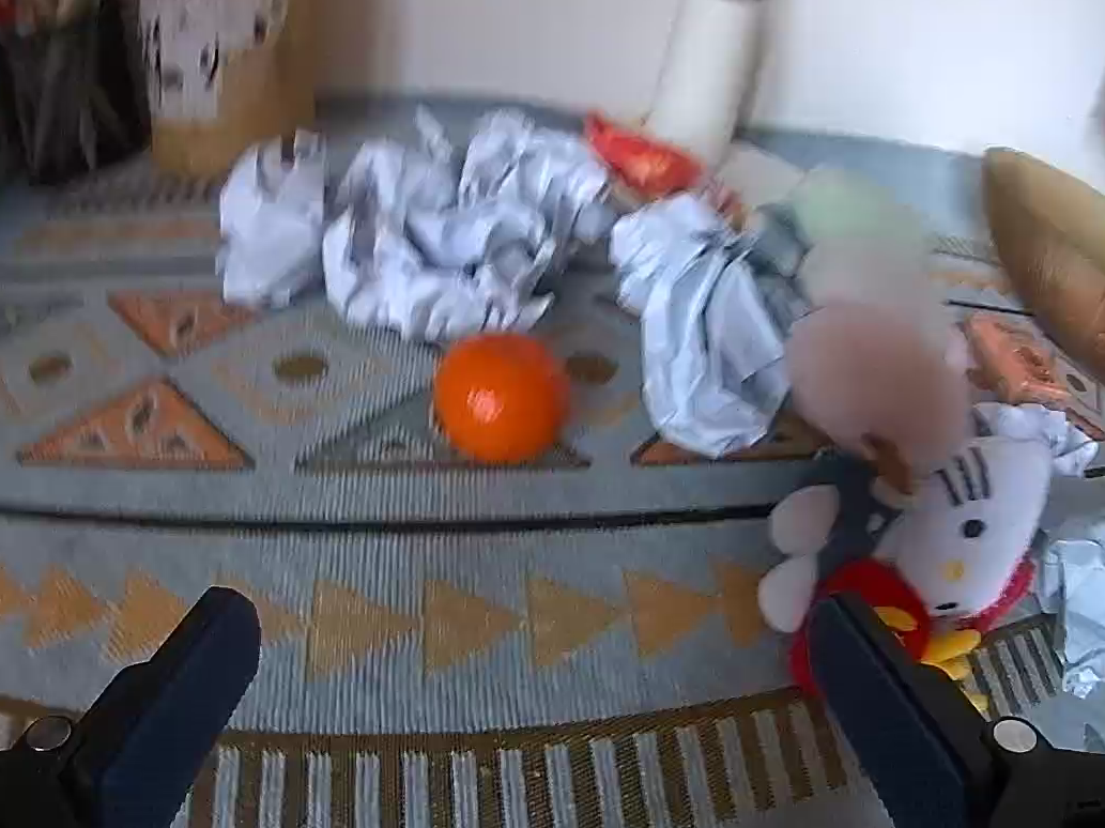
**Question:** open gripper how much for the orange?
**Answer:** 4.0 centimeters.

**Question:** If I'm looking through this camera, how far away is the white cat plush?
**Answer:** 14.5 centimeters.

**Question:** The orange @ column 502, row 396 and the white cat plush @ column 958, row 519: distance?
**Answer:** 13.0 centimeters.

